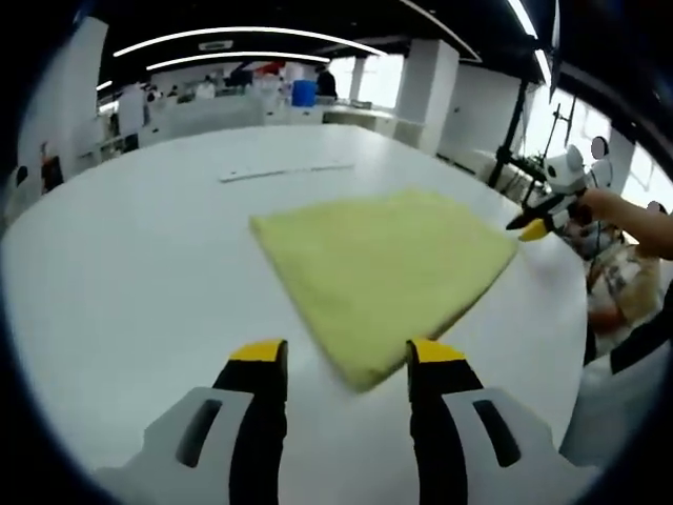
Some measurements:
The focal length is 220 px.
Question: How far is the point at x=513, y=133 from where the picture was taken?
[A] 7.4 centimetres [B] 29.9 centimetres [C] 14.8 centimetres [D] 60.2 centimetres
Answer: D

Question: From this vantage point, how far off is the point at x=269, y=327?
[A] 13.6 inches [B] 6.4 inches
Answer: B

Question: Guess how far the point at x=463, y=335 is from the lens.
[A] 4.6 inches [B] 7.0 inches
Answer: B

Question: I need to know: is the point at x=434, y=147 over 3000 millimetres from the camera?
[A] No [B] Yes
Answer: B

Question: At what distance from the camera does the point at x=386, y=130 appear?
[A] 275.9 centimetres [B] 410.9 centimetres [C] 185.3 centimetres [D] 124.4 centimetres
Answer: A

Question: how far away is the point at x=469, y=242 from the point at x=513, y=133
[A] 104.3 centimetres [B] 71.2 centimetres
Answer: B

